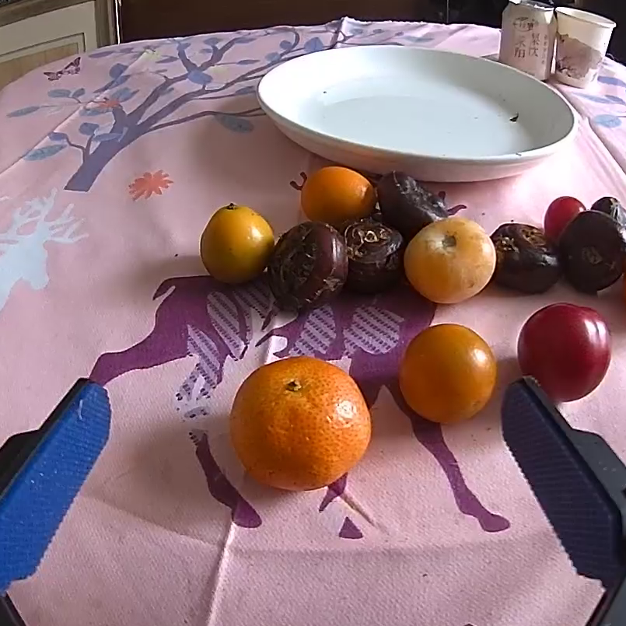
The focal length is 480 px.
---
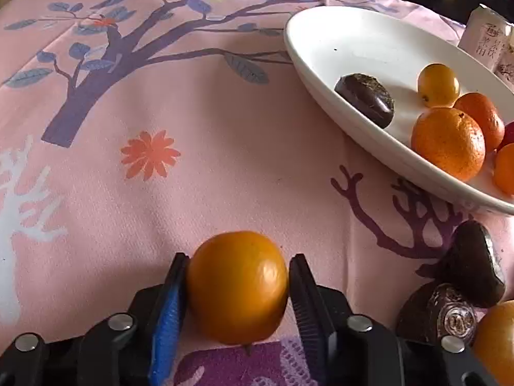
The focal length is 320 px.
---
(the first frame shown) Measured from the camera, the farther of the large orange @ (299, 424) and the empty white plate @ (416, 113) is the empty white plate.
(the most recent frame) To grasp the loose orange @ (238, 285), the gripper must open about 34 millimeters.
